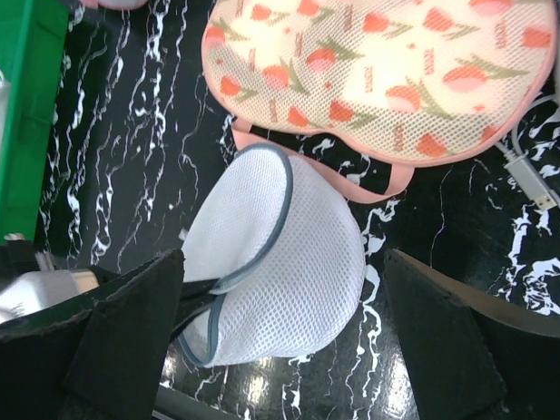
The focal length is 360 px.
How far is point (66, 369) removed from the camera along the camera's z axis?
0.07 metres

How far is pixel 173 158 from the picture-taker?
1.376ft

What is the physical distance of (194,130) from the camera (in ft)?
1.36

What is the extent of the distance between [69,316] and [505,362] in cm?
9.3

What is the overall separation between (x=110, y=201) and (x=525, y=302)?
452mm

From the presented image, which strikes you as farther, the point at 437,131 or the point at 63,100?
the point at 63,100

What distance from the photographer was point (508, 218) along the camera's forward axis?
291 mm

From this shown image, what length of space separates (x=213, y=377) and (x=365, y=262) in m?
0.20

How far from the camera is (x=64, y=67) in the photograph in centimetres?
50.5

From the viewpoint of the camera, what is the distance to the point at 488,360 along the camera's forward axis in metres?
0.07

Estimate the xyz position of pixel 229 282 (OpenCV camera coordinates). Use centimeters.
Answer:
(-3.6, 5.2, 25.4)

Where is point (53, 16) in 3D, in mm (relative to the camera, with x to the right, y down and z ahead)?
(-309, -263, 485)

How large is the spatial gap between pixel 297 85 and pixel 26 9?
15.08 inches

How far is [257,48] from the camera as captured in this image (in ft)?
1.14

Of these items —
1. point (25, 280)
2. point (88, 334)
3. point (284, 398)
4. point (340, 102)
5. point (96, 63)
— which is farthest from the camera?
point (96, 63)

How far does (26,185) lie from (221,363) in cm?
38.1

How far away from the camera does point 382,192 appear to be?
0.33 metres

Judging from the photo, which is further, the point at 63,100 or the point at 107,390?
the point at 63,100

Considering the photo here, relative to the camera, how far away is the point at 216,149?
400mm

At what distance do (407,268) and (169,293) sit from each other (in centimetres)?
8.6

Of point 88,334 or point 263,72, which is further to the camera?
point 263,72

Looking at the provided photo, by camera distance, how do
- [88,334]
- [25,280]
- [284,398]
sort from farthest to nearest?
[284,398] → [25,280] → [88,334]

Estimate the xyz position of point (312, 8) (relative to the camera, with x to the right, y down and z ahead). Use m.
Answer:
(0.030, -0.185, 0.325)
